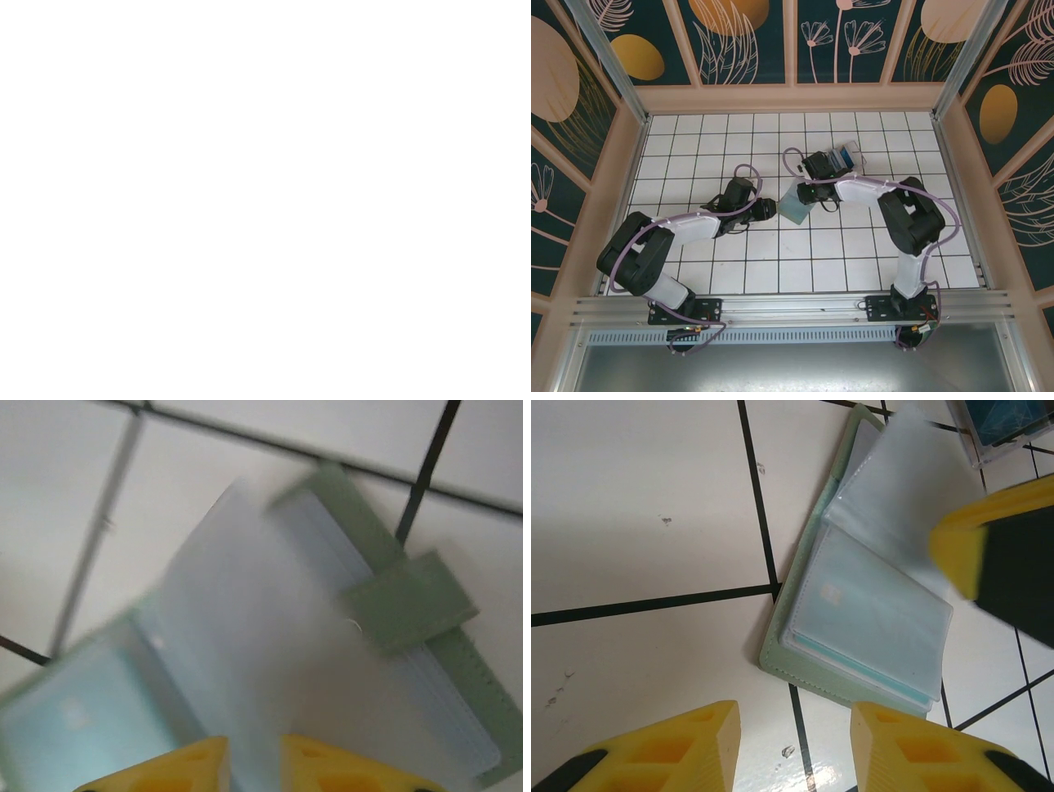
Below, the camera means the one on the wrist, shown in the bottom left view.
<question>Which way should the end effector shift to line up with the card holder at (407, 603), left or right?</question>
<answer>right</answer>
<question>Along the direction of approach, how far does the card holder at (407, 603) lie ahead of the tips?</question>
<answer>33 mm</answer>
